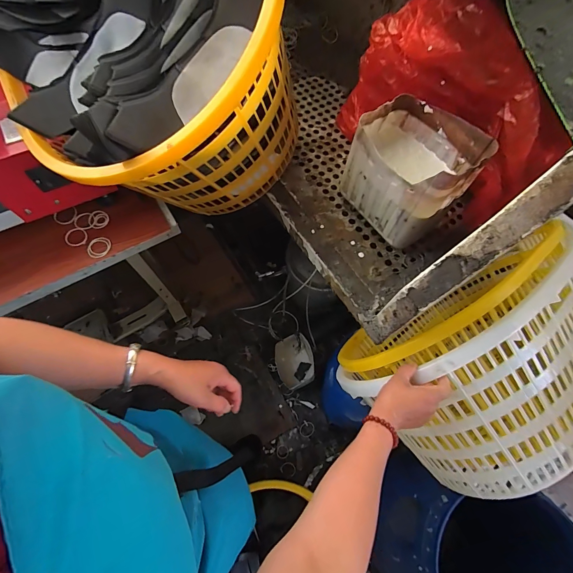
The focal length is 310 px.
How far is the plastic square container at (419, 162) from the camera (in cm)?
55.4
